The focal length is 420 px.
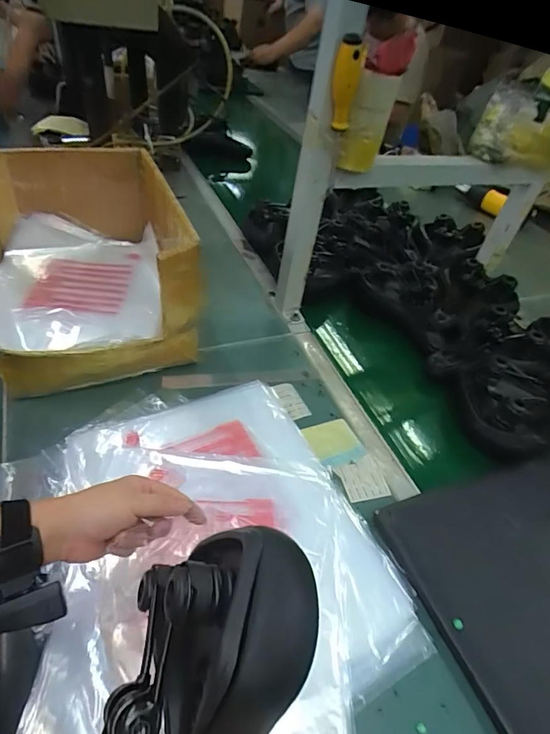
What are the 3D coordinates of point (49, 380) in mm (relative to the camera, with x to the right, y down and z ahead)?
(-330, 20, 621)

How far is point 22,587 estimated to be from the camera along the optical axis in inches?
13.87

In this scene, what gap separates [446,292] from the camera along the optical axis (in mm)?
906

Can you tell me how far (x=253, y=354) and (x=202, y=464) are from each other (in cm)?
24.5

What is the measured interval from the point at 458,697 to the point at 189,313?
568 millimetres

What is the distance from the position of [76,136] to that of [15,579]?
1.055 metres

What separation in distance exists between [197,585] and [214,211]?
89.7 cm

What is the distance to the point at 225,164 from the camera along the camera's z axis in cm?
122.8

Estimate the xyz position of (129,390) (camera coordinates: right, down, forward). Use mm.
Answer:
(-234, 38, 681)

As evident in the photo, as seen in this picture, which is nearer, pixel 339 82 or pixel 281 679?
pixel 281 679

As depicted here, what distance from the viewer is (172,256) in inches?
22.33

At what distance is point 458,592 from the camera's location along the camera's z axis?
19.91 inches

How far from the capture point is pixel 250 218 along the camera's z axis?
102.3 cm

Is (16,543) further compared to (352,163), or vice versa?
(352,163)

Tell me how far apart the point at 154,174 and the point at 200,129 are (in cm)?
48.7

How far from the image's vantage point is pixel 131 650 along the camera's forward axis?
1.447 ft

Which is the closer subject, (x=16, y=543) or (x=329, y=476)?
(x=16, y=543)

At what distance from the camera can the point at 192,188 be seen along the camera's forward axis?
108.1 cm

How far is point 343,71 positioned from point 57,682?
2.429 feet

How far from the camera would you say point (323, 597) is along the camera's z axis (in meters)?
0.493

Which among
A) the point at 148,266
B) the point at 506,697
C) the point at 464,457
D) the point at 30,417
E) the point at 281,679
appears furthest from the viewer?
the point at 148,266

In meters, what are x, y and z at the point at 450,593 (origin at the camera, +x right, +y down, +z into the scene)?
(0.210, 0.271, 0.507)

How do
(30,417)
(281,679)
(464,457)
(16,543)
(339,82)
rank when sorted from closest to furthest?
(281,679), (16,543), (339,82), (30,417), (464,457)
